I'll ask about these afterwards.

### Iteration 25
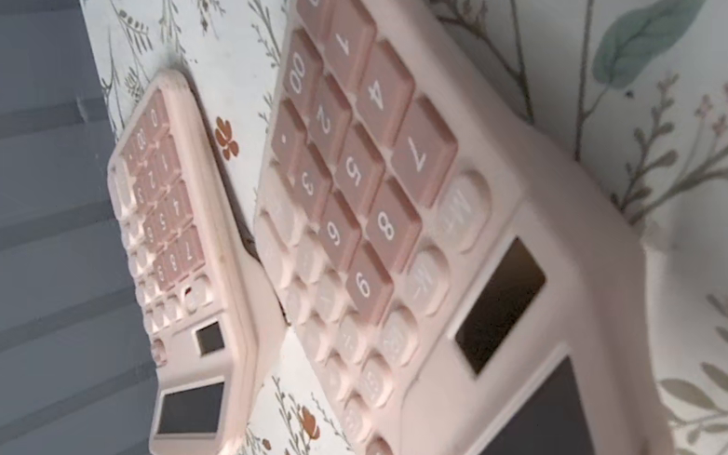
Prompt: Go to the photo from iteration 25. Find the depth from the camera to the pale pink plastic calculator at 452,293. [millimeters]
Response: Approximately 134 mm


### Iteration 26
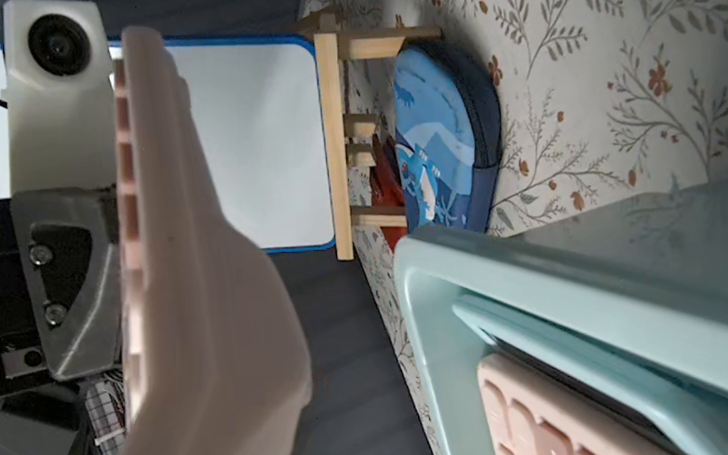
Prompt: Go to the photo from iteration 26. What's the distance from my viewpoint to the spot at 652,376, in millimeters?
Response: Approximately 142 mm

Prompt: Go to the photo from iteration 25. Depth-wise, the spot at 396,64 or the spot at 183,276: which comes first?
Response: The spot at 396,64

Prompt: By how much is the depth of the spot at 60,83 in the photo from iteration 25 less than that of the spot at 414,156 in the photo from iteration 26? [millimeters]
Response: 117 mm

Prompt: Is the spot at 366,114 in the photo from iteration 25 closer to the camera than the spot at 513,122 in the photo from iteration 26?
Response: Yes

